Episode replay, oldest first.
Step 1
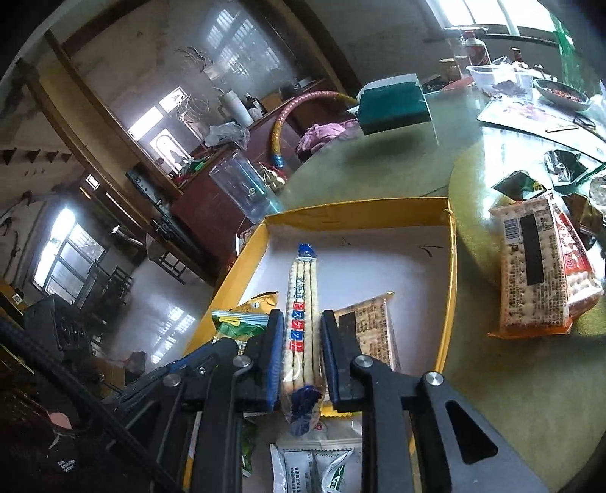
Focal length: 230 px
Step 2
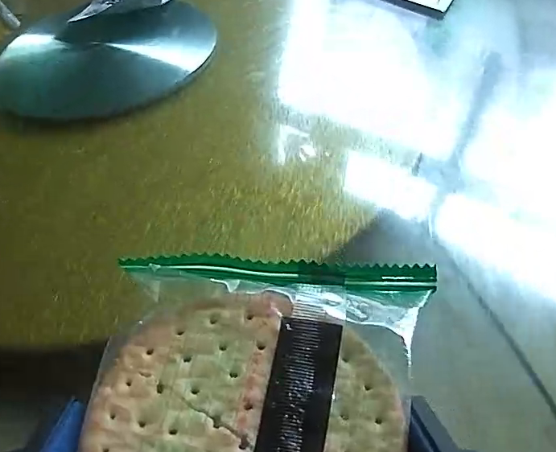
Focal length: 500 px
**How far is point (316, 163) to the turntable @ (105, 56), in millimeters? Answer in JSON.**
{"estimate_mm": 123}

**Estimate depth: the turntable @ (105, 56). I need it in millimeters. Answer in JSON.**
{"estimate_mm": 229}

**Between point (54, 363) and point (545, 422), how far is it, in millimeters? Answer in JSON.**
{"estimate_mm": 170}

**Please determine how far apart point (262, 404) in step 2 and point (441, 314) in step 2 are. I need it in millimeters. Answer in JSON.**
{"estimate_mm": 90}

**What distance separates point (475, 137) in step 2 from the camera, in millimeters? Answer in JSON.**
{"estimate_mm": 219}

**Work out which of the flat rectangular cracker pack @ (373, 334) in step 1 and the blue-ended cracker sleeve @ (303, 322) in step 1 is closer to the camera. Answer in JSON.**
{"estimate": "blue-ended cracker sleeve"}

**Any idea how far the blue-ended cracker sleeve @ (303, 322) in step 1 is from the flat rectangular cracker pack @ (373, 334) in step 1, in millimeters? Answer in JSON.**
{"estimate_mm": 62}

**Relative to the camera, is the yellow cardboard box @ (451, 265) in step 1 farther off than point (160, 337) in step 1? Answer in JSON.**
{"estimate": false}

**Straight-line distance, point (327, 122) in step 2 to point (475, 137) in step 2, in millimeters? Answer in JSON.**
{"estimate_mm": 73}

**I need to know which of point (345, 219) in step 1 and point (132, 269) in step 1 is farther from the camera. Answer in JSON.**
{"estimate": "point (132, 269) in step 1"}

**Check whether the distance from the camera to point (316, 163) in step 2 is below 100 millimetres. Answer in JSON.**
{"estimate": false}

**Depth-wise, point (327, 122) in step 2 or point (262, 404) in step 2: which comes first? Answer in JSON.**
{"estimate": "point (262, 404) in step 2"}

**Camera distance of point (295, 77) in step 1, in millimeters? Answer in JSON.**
{"estimate_mm": 1252}

